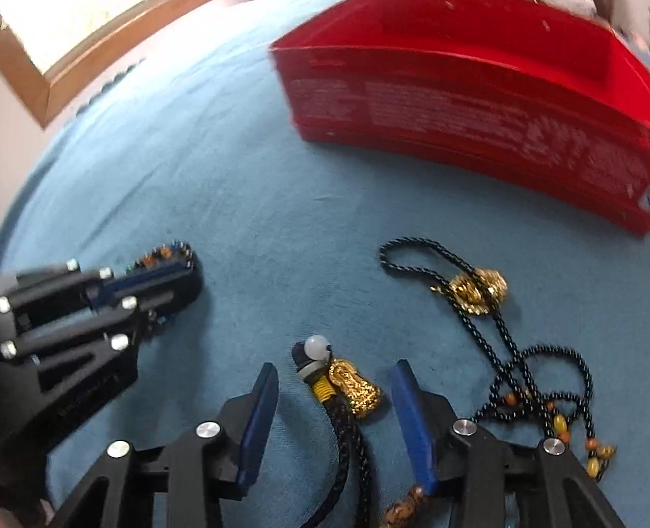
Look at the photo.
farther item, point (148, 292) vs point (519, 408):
point (148, 292)
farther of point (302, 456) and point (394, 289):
point (394, 289)
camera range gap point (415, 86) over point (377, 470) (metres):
0.028
